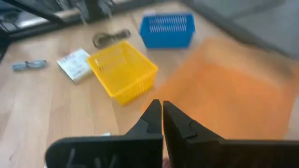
How far is the point at [28, 150] from me, looking through this camera in cm?

~28.6 cm

What is the distance between the camera and the point at [257, 131] in cm?

~26.3 cm

what is distance of the point at [265, 71] to the camera
(in cm)

~32.3 cm

From the viewpoint of this shot, is the point at [194, 107] under 20 cm away?

No

Please compute the straight-line distance between the point at [29, 49] and the point at [265, 71]. (in cm)

~71.6 cm

